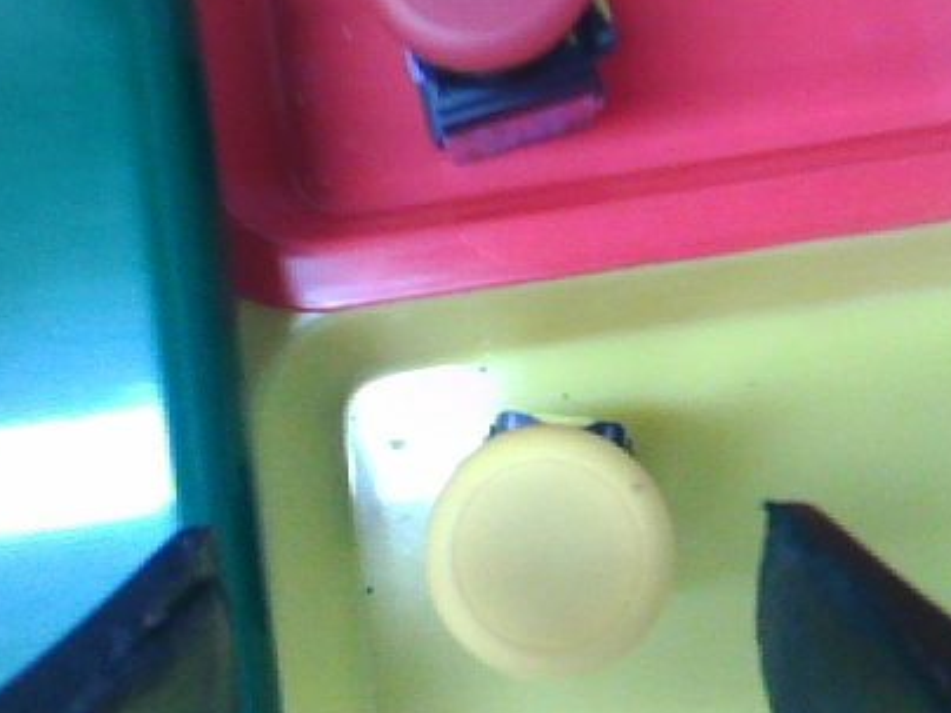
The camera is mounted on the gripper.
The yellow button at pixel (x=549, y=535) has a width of 3.8cm.
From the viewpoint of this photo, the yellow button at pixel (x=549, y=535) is 17.9cm away.
